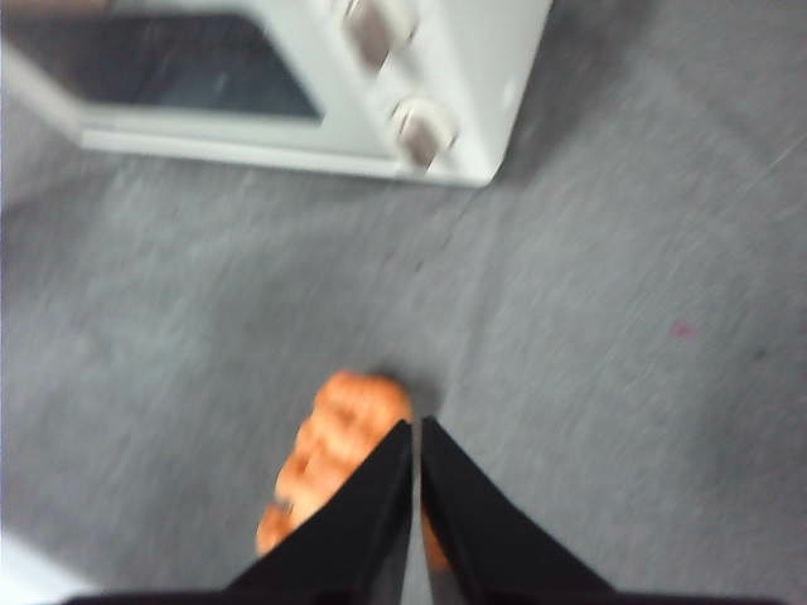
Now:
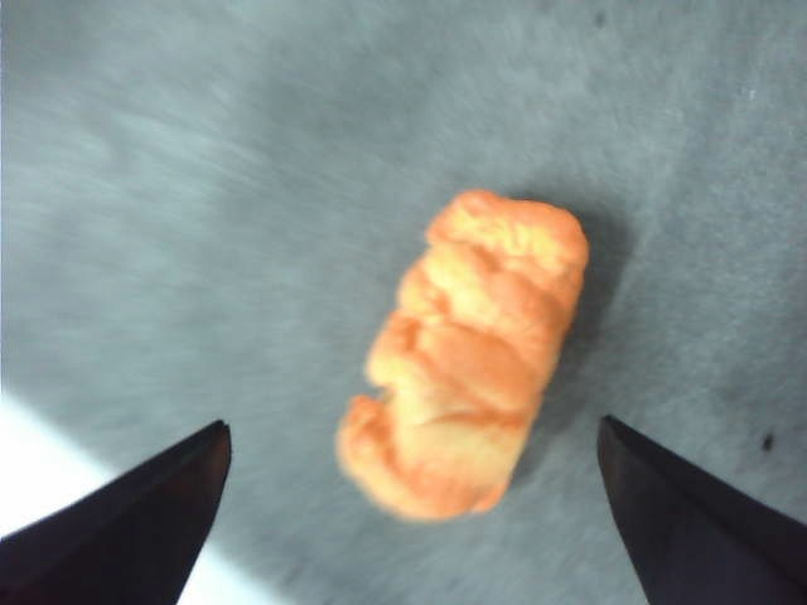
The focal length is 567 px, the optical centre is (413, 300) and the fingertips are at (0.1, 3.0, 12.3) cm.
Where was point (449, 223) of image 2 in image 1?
[327, 391]
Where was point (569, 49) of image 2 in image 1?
[402, 283]
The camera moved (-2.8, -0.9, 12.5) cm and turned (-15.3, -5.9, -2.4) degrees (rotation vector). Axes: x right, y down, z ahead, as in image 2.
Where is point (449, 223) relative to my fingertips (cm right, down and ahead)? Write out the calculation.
Match in image 1: (327, 391)
Lens distortion: small
Without the rotation = (327, 391) rotated by (15.3, 5.9, 2.4) degrees = (386, 236)
Shift in x = 386 − 449 = -63 px
Pixels from centre = 386 − 413 = -27 px
Depth = (focal length × move right − pixels from centre × move ahead) / shift = (567 × (-2.8) − (-27) × 12.5) / (-63) = (-1587.6 − (-337.5)) / (-63) = -1250.1 / (-63) = 19.8 cm
Right of the camera = (x − centre x) × depth / focal length = (449 − 413) × 19.8 / 567 = 1.3 cm
Down from the camera = (y − centre y) × depth / focal length = (223 − 300) × 19.8 / 567 = -2.7 cm
From the fingertips = (right, down, depth) − fingertips = (1.3, -2.7, 19.8) − (0.1, 3.0, 12.3) = (1.2, -5.7, 7.5) cm
Between the fingers? no
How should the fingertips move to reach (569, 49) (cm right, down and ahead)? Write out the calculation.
Match in image 1: (402, 283)
Lens distortion: small
Without the rotation = (402, 283) rotated by (15.3, 5.9, 2.4) degrees = (466, 127)
Shift in x = 466 − 569 = -103 px
Pixels from centre = 466 − 413 = 53 px
Depth = (focal length × move right − pixels from centre × move ahead) / shift = (567 × (-2.8) − 53 × 12.5) / (-103) = (-1587.6 − 662.5) / (-103) = -2250.1 / (-103) = 21.8 cm
Right of the camera = (x − centre x) × depth / focal length = (569 − 413) × 21.8 / 567 = 6.0 cm
Down from the camera = (y − centre y) × depth / focal length = (49 − 300) × 21.8 / 567 = -9.7 cm
From the fingertips = (right, down, depth) − fingertips = (6.0, -9.7, 21.8) − (0.1, 3.0, 12.3) = (5.9, -12.7, 9.5) cm
Between the fingers? no
